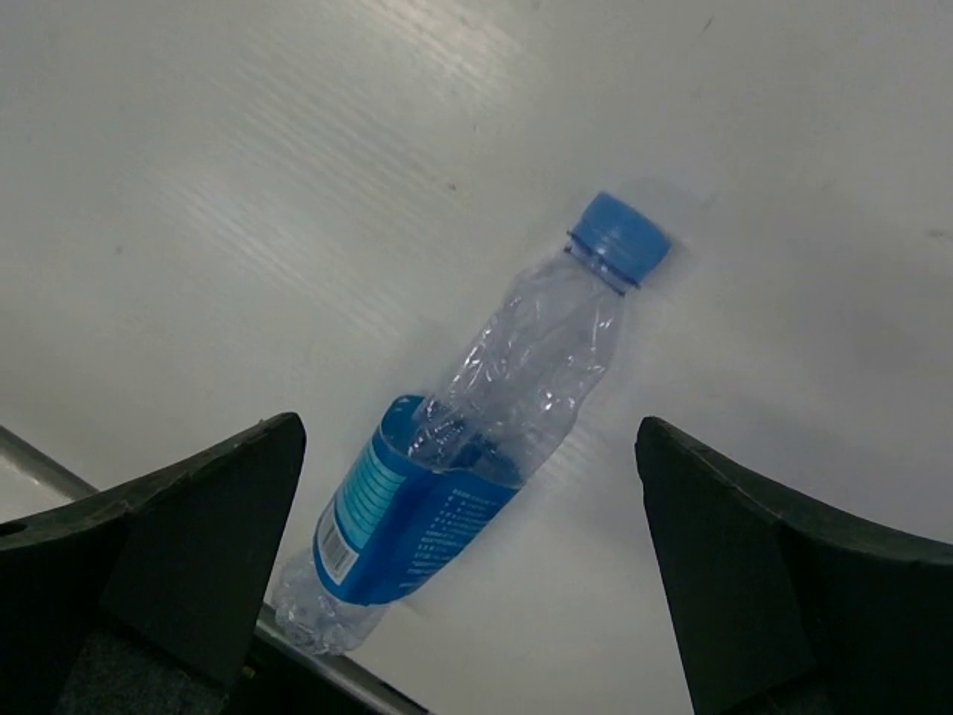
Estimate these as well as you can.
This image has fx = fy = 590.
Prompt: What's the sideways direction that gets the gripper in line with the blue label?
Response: Left

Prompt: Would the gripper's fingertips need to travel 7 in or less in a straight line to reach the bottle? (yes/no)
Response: Yes

